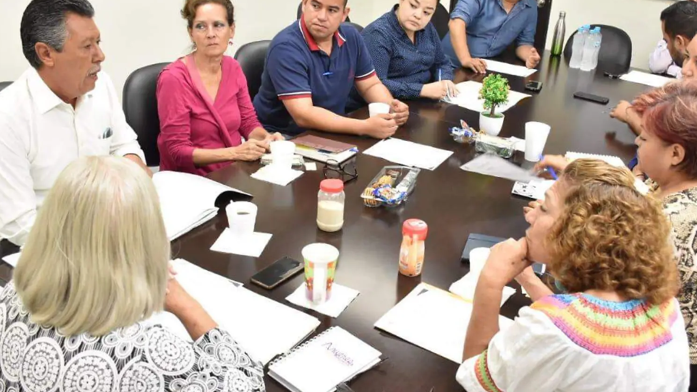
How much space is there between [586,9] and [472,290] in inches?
173

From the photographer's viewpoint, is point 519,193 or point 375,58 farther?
point 375,58

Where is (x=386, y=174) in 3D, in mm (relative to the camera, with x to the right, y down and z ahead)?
(132, -73, 2223)

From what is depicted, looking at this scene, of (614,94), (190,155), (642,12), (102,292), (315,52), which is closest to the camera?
(102,292)

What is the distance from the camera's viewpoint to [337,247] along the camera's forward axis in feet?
5.95

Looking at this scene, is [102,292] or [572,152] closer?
[102,292]

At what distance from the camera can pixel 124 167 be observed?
1.17 meters

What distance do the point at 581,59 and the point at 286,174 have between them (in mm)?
2741

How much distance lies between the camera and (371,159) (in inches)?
96.9

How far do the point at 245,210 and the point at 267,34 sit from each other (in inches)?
132

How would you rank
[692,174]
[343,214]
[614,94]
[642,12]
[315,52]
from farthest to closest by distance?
[642,12]
[614,94]
[315,52]
[343,214]
[692,174]

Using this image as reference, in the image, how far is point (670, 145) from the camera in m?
1.68

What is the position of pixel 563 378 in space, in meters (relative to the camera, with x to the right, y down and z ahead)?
(0.39, 0.33, 1.16)

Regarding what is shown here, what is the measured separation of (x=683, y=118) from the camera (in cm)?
165

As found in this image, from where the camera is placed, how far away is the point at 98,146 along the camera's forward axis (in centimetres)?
225

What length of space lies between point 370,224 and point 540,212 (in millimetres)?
652

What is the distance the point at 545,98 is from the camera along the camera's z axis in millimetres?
3421

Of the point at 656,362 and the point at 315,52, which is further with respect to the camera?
the point at 315,52

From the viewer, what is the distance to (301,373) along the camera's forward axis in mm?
1320

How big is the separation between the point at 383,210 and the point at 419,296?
1.60 feet

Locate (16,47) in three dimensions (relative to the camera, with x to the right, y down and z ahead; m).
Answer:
(-1.61, -0.72, 3.17)

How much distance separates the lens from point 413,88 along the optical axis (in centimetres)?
327

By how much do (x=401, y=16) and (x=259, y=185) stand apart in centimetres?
164
